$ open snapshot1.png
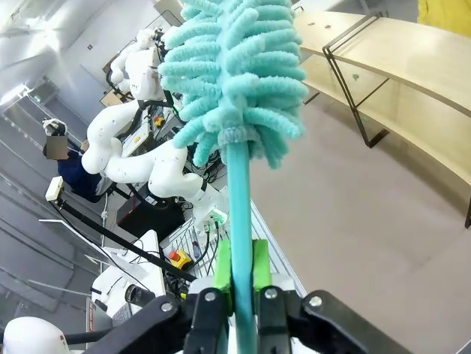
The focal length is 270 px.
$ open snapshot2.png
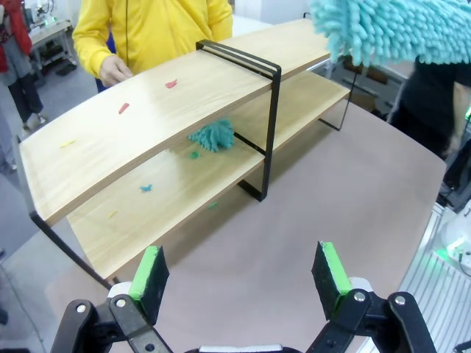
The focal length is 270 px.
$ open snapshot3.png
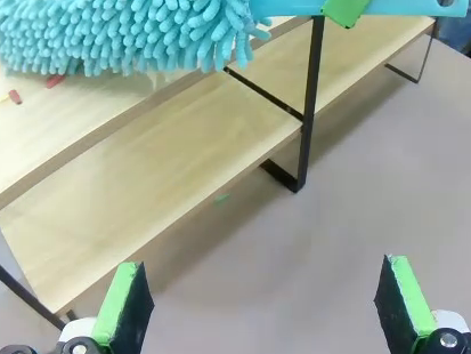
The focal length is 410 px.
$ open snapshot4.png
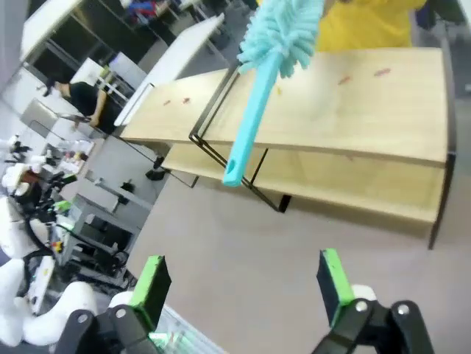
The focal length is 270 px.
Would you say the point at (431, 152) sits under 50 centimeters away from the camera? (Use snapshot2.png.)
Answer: No.
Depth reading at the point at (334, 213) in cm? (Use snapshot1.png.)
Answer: About 72.6 centimeters.
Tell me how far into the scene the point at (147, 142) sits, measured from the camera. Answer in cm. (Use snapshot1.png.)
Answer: About 262.7 centimeters.
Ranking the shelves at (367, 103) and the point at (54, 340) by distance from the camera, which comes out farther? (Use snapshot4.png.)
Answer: The point at (54, 340).
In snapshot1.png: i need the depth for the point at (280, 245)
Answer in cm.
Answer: About 77.1 centimeters.
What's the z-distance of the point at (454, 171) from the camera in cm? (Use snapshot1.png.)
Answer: About 40.5 centimeters.
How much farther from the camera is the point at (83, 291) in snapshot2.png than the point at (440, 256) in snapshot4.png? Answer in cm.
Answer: 10.7 centimeters.
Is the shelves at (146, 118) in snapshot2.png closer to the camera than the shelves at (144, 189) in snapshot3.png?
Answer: Yes.
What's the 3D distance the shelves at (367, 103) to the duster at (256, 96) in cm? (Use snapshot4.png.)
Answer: About 17.0 centimeters.
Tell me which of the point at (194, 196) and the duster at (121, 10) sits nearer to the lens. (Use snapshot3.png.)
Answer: The duster at (121, 10).
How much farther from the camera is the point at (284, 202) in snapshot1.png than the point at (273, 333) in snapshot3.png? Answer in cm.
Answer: 30.3 centimeters.
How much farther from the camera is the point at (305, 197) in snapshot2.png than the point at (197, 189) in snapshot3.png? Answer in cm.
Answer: 22.9 centimeters.
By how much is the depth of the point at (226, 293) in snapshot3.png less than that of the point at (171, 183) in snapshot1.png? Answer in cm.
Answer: 37.8 centimeters.
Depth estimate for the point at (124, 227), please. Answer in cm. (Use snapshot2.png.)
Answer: About 47.6 centimeters.
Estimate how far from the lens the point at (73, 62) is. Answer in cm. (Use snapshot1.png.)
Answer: About 523.4 centimeters.
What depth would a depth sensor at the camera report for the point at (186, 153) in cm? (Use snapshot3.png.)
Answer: About 57.6 centimeters.
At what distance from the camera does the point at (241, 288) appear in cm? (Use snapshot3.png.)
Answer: About 61.1 centimeters.
